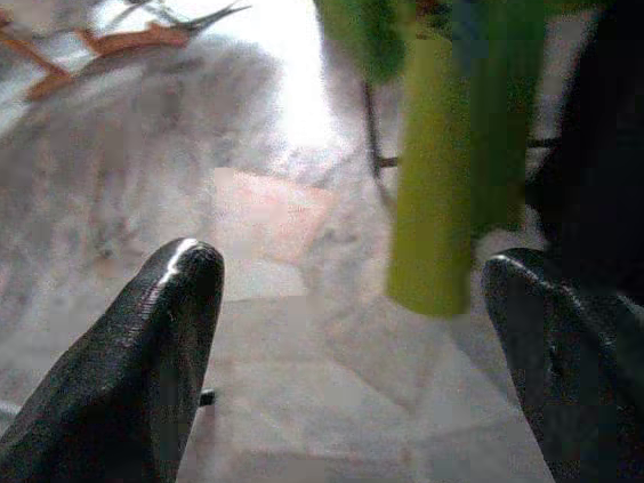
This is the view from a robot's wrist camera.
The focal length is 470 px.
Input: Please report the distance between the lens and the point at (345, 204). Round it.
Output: It's roughly 101 cm from the lens.
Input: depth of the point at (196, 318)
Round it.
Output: I'd say 8 cm.
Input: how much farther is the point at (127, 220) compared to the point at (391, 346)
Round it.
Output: It's 32 cm deeper.
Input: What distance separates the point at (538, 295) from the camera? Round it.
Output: It's roughly 8 cm from the lens.
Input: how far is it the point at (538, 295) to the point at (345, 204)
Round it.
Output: Around 94 cm, point to point.
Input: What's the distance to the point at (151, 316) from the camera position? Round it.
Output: Around 7 cm.
